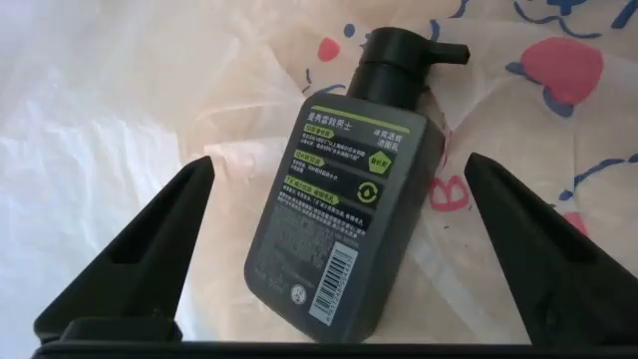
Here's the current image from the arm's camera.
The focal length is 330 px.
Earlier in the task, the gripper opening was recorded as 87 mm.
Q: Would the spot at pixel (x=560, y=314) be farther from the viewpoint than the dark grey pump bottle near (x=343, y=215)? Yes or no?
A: no
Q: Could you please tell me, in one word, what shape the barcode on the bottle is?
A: Rectangular
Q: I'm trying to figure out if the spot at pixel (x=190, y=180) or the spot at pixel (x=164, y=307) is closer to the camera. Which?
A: the spot at pixel (x=164, y=307)
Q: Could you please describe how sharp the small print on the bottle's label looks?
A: Slightly blurry
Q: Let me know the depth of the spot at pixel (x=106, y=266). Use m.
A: approx. 0.07 meters
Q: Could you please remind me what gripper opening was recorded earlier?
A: 87 mm
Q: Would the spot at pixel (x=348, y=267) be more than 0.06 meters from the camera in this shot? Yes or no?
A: yes
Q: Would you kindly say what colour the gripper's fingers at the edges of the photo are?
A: Black
